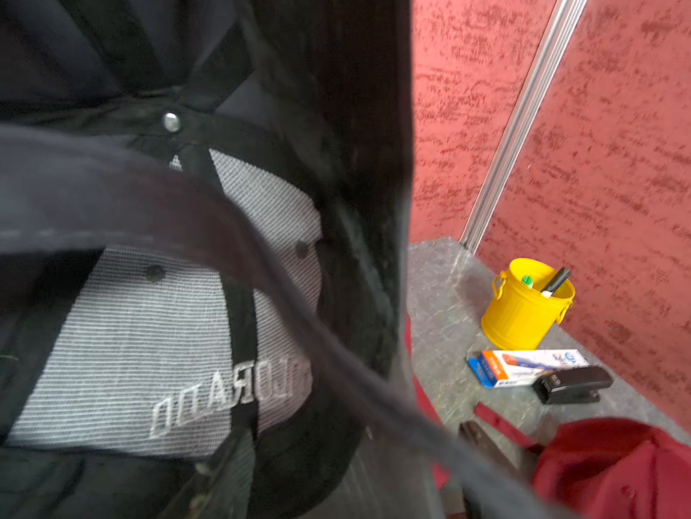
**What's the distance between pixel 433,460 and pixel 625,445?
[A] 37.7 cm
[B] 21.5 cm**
A

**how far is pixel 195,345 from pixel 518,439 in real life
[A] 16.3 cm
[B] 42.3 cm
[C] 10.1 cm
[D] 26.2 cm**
B

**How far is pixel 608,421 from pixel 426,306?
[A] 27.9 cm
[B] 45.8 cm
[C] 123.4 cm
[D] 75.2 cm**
A

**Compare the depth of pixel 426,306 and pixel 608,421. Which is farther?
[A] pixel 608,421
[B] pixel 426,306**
B

